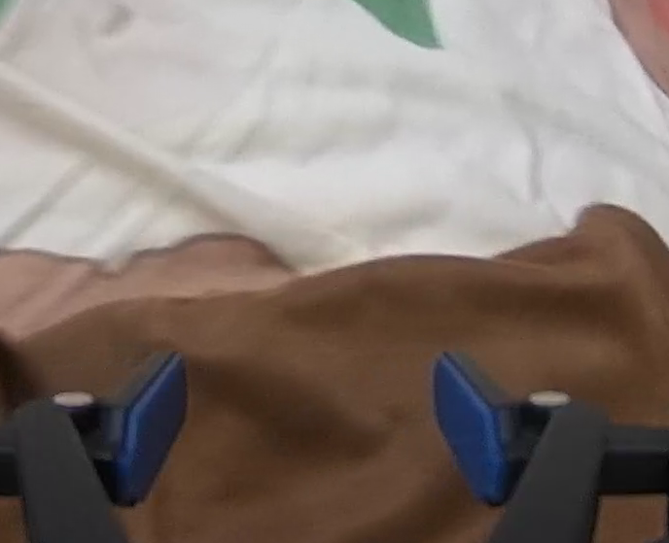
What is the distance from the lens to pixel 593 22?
1.110 ft

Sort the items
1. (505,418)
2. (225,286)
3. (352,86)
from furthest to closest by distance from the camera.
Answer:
(352,86) > (225,286) > (505,418)

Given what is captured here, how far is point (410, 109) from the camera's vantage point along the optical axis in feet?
0.92

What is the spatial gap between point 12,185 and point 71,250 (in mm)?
32

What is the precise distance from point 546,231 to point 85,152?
0.18 metres

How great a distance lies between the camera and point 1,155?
0.747ft

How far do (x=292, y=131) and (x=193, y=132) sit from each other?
0.04 metres

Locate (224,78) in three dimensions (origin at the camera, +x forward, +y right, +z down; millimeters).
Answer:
(264, -42, -73)

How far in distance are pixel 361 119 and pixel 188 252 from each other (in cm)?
8.7

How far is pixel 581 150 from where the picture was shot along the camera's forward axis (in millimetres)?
303

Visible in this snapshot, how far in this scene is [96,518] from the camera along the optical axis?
68 mm

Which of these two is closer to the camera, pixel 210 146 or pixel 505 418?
pixel 505 418

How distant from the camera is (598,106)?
31.7 cm

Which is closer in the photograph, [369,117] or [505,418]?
[505,418]

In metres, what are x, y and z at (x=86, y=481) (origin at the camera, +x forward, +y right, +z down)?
(0.075, -0.027, 0.024)

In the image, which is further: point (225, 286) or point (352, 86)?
point (352, 86)

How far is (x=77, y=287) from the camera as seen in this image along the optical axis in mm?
220

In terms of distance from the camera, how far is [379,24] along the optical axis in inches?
11.59

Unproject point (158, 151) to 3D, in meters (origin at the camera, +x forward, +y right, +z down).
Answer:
(0.240, -0.060, -0.040)

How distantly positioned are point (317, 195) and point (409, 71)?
0.07 m

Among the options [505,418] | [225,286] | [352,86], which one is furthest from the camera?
[352,86]

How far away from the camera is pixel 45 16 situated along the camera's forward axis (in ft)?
0.82

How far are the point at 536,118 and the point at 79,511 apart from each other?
10.76 inches
